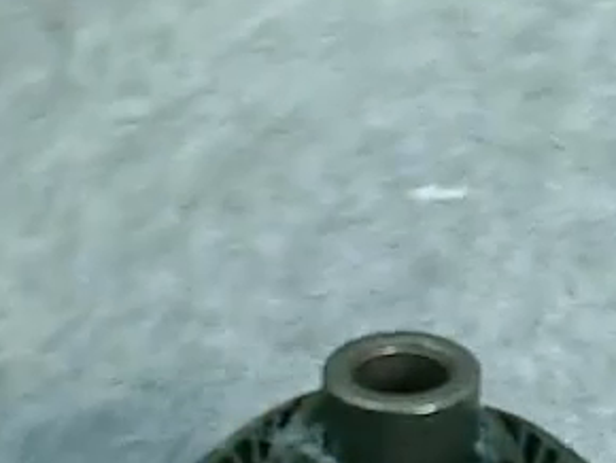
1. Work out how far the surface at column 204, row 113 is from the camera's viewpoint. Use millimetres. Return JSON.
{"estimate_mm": 227}
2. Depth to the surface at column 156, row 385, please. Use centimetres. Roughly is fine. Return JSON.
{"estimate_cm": 21}
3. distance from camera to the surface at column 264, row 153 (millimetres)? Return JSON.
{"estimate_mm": 221}
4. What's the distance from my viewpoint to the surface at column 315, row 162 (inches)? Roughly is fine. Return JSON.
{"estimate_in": 9}
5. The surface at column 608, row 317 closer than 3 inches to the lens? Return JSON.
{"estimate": false}
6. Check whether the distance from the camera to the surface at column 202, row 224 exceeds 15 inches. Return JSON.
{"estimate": false}
